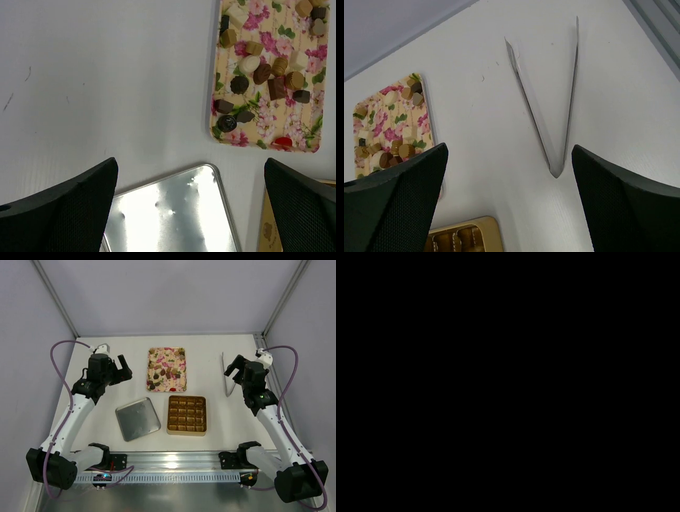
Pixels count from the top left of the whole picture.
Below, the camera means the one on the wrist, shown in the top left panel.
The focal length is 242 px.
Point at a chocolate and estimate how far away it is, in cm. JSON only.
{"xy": [263, 73], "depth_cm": 38.4}
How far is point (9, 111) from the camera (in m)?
0.286
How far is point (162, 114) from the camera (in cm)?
34.6
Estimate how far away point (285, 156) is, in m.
0.415
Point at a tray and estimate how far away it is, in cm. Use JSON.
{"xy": [256, 126], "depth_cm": 39.4}
